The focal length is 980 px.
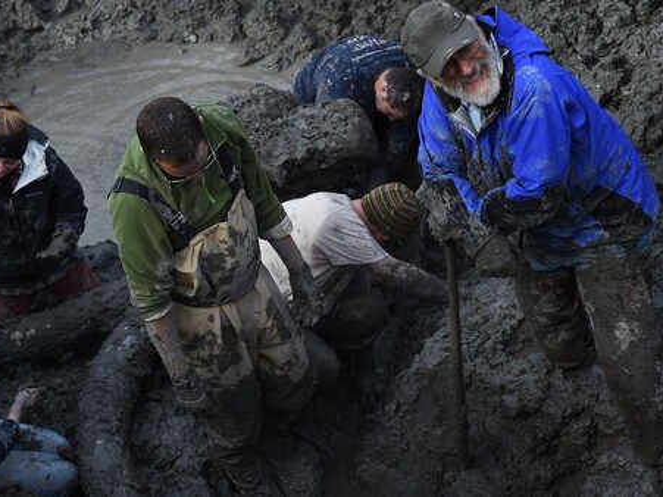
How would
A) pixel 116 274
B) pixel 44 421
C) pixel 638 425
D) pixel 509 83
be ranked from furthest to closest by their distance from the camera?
pixel 116 274 > pixel 44 421 > pixel 638 425 > pixel 509 83

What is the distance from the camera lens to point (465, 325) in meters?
5.32

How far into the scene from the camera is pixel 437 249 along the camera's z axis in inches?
235

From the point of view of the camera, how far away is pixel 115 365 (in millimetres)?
5137

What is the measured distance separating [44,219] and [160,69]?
3.13m

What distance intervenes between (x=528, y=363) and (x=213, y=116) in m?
2.07

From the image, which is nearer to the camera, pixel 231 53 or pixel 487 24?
pixel 487 24

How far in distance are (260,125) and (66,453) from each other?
7.51 feet

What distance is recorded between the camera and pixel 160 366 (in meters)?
5.36

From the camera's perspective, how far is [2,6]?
28.4ft

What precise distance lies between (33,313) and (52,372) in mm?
361

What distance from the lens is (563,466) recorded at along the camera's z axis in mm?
4745

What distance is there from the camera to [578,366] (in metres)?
4.83

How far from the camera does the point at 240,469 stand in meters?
4.83

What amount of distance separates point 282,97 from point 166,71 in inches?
86.4

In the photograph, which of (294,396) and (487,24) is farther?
(294,396)

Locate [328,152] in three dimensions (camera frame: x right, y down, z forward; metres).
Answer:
(-0.02, -0.55, 5.62)

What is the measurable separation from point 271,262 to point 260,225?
507 millimetres

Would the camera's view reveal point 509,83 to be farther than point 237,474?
No

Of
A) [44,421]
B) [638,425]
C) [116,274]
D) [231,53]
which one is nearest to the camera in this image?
[638,425]

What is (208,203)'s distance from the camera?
4.00m

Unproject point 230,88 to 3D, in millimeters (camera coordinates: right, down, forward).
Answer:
(-798, -1255, 7763)

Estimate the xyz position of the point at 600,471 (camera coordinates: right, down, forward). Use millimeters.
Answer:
(1268, 1050, 4609)
